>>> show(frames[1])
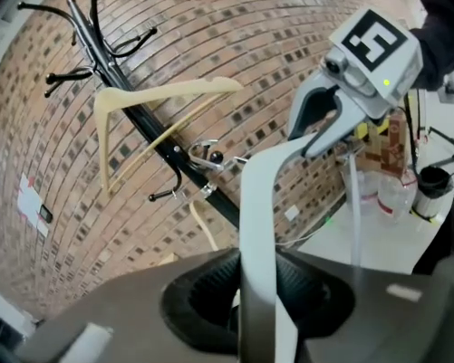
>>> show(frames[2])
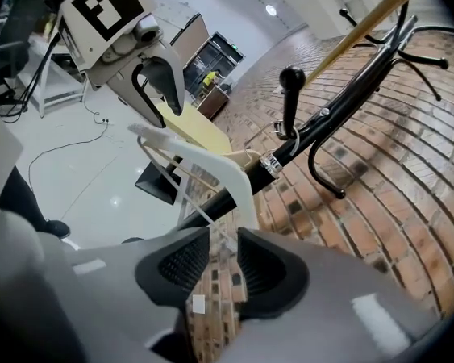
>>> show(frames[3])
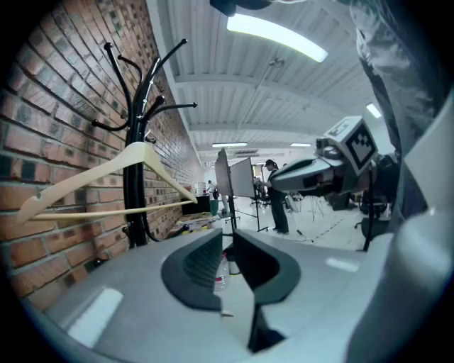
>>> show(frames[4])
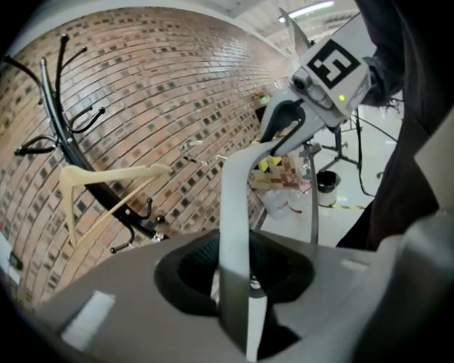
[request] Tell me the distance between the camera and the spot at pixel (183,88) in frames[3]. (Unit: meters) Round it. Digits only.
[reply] 1.49
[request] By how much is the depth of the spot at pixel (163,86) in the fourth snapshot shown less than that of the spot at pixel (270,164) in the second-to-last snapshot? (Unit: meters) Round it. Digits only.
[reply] 1.69
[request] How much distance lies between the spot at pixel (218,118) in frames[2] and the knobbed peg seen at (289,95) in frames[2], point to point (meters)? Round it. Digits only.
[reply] 2.48
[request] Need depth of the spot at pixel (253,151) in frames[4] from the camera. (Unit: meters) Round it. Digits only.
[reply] 0.14
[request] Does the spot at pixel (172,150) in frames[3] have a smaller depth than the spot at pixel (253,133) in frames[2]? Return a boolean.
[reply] false
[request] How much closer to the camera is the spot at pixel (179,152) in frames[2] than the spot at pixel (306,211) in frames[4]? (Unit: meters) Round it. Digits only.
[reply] 0.71
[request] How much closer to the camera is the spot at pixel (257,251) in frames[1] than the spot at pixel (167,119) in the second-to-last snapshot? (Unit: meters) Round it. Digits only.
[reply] 0.95
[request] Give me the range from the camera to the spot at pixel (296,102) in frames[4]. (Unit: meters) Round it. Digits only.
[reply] 0.13
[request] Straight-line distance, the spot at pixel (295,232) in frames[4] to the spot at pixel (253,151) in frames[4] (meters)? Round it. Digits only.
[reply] 1.17
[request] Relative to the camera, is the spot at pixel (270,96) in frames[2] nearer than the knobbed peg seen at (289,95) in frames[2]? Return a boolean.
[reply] false
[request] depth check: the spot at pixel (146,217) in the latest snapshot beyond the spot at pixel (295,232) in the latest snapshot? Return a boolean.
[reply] false
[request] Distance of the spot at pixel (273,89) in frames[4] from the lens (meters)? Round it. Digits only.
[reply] 1.42
